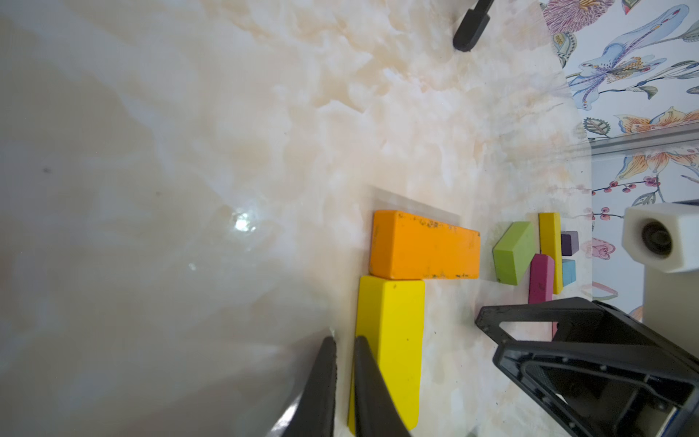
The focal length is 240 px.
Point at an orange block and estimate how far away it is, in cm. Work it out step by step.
Pixel: (423, 245)
Endpoints: (423, 279), (427, 218)
Size in the image = √((427 − 423)² + (279 − 218)²) = 61 px
Actual size ≈ 2.8 cm
Distance from the camera = focal length × actual size ÷ size in the image = 240 × 2.8 ÷ 61 = 11.0 cm
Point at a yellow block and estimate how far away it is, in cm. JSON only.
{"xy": [390, 340], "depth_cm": 9.9}
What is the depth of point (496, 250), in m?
0.201
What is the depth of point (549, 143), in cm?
34.4
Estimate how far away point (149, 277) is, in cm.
6.3
